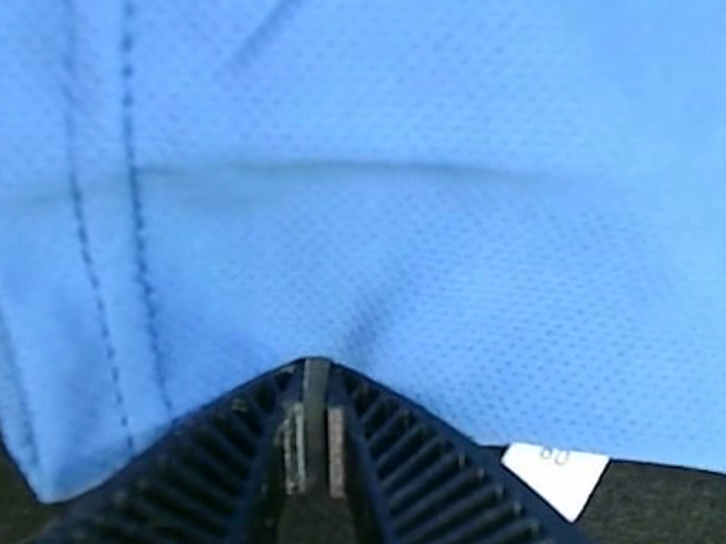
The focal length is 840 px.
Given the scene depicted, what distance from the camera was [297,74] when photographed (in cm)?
10.5

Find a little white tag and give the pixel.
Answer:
[552, 470]

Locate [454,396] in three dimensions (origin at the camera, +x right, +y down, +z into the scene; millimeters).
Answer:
(14, 19, 127)

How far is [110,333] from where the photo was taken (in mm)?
117

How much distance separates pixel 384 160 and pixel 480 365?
0.117ft

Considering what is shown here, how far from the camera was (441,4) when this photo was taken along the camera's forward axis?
0.345ft

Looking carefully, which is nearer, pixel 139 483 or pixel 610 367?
pixel 139 483

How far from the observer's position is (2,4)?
98 millimetres

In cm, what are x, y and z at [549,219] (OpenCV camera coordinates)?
(2.7, -0.8, 12.0)

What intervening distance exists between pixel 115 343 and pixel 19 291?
0.046 ft

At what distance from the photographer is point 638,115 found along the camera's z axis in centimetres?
11.5

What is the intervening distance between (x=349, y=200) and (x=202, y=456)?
0.039m

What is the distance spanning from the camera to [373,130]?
0.110 metres

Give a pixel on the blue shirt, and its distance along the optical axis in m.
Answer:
[521,76], 0.109 m

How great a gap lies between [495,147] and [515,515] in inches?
1.89

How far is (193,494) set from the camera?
0.096 meters

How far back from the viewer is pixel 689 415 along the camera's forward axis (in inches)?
5.30
